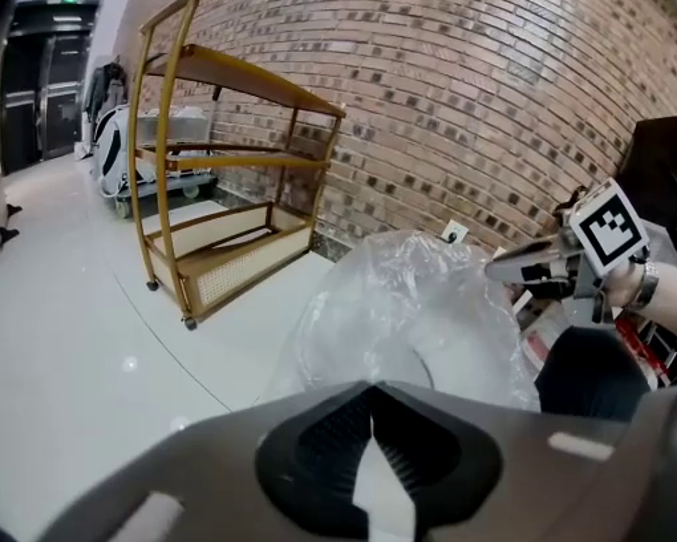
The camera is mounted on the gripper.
the surface at (209,239) depth from viewpoint: 77.1 cm
the surface at (309,129) compared to the surface at (215,174), nearer: the surface at (309,129)
the surface at (360,153) depth from viewpoint: 78.1 cm
farther one between the surface at (319,190) and the surface at (275,308): the surface at (319,190)
the surface at (307,190) depth estimate: 95.9 cm
